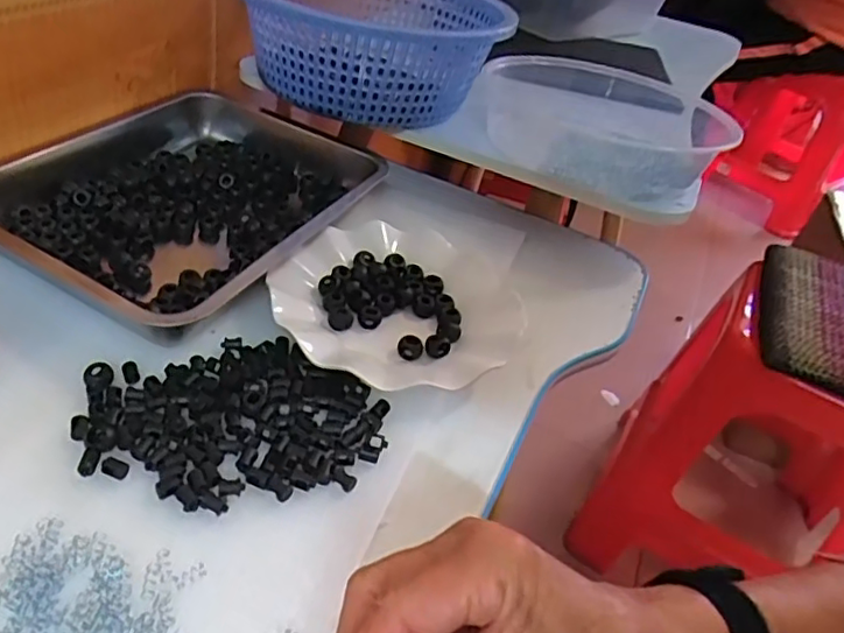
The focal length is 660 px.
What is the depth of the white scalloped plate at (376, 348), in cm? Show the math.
Edges: (273, 271), (508, 361)
Real size ≈ 19.5 cm
Size in pixels = √((508 - 273)² + (361 - 271)²) = 252 px
Depth = focal length · real size / size in pixels = 660 · 19.5 / 252 = 51.1 cm
